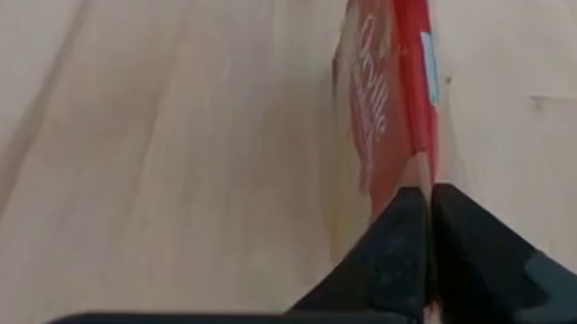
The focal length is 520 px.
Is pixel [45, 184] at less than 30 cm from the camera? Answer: Yep
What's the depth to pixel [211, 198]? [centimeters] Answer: It's roughly 21.8 cm from the lens.
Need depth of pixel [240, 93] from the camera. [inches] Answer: Estimated at 9.7 in.
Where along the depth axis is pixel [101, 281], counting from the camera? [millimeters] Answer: 199 mm from the camera.
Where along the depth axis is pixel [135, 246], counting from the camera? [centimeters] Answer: Approximately 20.6 cm.
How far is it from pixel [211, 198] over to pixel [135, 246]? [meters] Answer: Just about 0.033 m.
